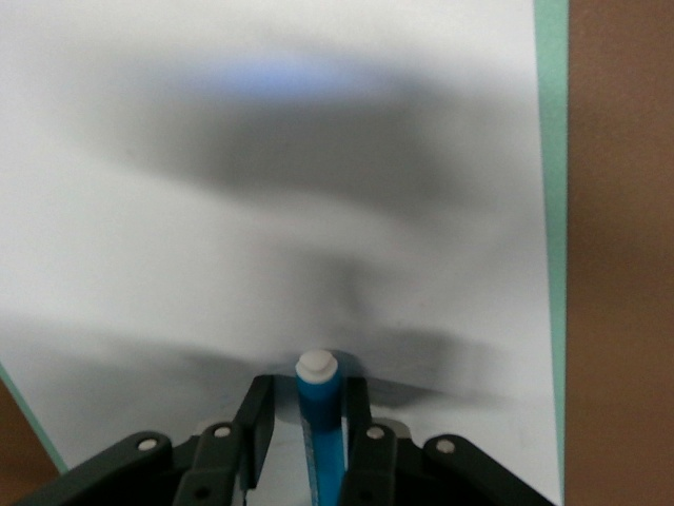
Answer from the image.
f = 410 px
Input: Camera distance of the blue marker at (319, 428)? Roughly is fine.
Output: 6 inches
Input: Camera distance of pixel (102, 293)? Roughly is fine.
Output: 6 inches
Input: Camera distance of pixel (212, 275)? Roughly is fine.
Output: 6 inches
